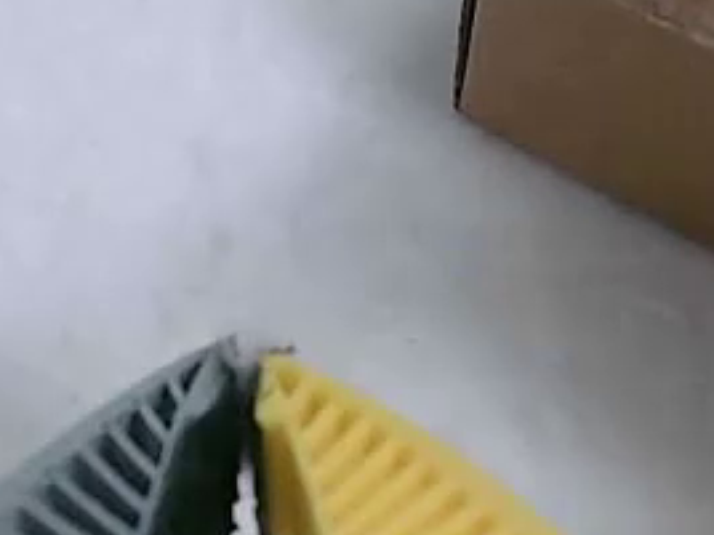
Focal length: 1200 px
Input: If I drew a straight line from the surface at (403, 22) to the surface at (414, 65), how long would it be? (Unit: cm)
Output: 1.2
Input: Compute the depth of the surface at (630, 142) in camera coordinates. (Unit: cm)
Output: 23.1
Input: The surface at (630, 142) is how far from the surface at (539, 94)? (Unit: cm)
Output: 2.0
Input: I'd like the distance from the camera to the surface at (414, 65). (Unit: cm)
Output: 26.5
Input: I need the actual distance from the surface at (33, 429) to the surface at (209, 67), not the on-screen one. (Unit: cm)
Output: 8.9
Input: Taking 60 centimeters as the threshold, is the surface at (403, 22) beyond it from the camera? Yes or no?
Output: No.
